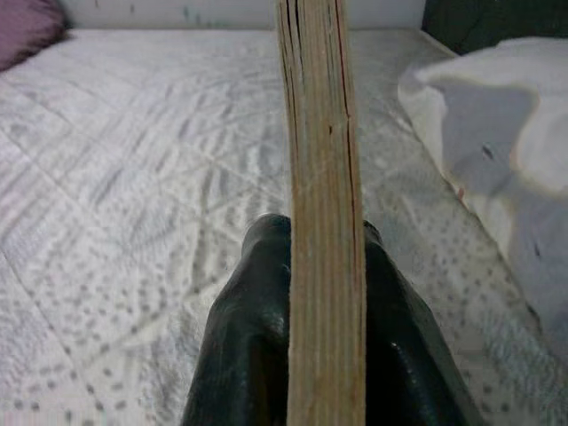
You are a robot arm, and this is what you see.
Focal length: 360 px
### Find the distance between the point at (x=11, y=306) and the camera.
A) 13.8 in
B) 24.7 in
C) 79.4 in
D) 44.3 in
A

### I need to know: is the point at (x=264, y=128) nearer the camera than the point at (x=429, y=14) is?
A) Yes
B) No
A

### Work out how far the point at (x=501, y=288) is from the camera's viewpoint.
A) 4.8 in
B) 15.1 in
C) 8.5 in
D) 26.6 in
B

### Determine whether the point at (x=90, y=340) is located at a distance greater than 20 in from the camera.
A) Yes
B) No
B

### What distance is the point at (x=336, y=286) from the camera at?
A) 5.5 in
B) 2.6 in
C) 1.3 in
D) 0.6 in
B

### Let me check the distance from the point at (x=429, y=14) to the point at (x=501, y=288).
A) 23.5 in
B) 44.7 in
B

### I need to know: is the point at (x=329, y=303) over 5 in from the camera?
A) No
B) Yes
A

